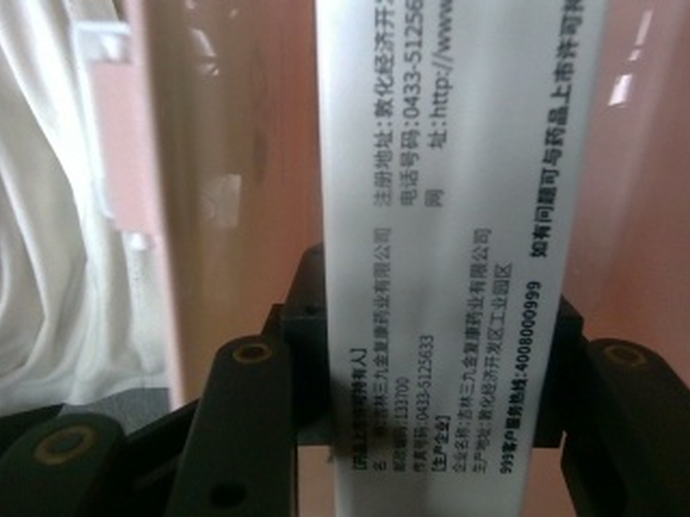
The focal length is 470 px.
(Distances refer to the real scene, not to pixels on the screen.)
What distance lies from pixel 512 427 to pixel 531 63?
0.181ft

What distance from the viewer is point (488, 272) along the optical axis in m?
0.065

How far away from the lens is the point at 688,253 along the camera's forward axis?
20.4 cm

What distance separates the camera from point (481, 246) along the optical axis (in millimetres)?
64

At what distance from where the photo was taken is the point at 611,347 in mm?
74

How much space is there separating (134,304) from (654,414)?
0.937 feet

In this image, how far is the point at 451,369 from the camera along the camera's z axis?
7.2 cm

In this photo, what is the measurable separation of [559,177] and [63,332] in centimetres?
31.6

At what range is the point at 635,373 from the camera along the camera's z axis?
68mm

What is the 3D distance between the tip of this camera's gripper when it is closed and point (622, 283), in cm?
15.8

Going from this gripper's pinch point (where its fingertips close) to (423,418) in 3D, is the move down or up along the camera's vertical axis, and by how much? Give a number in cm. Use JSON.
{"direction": "down", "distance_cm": 2.0}

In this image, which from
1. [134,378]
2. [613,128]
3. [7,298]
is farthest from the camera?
[134,378]

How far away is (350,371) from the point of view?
0.240 feet

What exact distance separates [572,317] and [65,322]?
11.80 inches

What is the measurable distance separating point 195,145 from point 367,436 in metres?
0.072

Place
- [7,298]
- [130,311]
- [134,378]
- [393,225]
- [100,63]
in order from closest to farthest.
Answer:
1. [393,225]
2. [100,63]
3. [7,298]
4. [130,311]
5. [134,378]

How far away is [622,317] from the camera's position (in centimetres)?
22.3

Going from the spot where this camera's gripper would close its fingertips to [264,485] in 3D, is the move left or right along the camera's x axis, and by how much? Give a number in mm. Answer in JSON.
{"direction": "left", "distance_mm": 22}

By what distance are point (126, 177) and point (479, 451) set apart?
8.4 centimetres

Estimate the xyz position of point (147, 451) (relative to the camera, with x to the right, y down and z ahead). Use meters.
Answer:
(-0.028, 0.028, 0.068)

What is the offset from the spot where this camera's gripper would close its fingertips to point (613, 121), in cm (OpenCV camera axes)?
(9.8, -6.3, 7.7)

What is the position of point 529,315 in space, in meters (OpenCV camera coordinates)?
(0.027, 0.008, 0.067)

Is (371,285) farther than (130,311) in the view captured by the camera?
No

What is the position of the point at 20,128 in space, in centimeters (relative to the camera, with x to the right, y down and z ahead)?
(-15.4, -6.2, 22.8)

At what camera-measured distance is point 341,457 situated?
0.080 m

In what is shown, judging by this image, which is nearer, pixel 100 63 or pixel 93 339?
pixel 100 63
